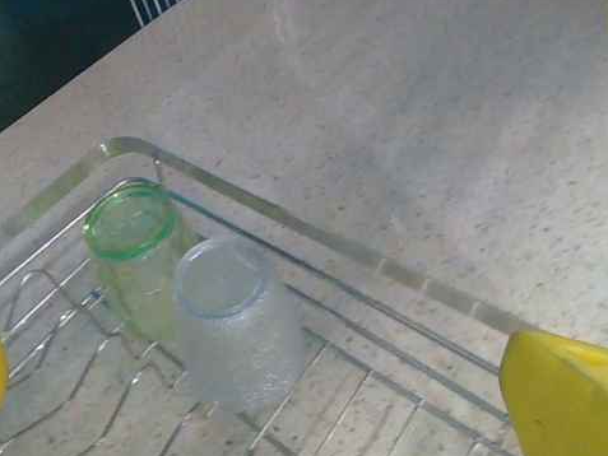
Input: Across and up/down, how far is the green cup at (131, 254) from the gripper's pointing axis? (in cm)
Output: 6.6 left, 9.0 down
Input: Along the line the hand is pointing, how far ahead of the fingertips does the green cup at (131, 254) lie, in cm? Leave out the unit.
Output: 15.6
